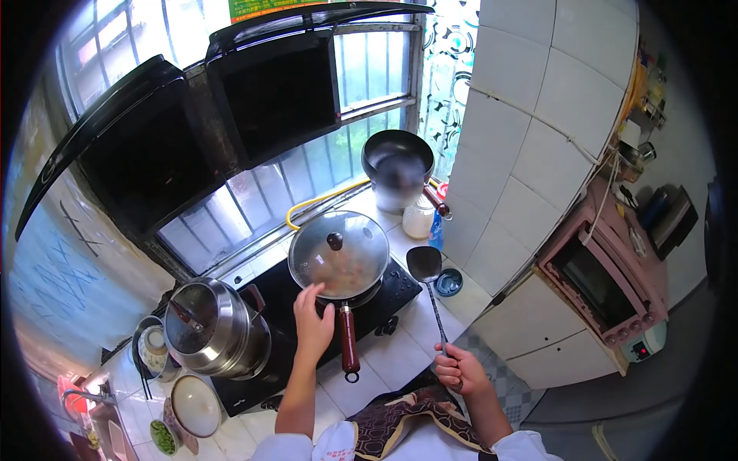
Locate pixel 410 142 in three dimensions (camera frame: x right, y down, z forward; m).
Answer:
(0.177, -0.349, 0.822)

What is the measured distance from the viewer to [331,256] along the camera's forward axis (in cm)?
62.7

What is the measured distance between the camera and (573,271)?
50.5 centimetres

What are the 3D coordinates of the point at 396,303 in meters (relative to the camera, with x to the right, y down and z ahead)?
(0.094, 0.193, 0.645)

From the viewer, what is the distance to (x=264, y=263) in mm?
813

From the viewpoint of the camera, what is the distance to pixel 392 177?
85.4 cm

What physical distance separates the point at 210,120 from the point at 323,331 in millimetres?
558

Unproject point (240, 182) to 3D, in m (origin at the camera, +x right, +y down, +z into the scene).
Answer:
(-3.426, -1.489, 5.835)

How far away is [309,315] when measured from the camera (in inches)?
15.35

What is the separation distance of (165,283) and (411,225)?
3.033ft

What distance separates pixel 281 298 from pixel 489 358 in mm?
1162

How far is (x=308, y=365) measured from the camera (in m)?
0.354

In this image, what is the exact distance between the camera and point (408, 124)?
91.3 cm

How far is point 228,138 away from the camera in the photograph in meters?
0.511

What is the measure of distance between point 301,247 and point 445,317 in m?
0.476

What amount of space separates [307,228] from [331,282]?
16.1cm

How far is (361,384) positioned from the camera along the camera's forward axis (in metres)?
0.549

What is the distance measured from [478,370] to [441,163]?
0.837m
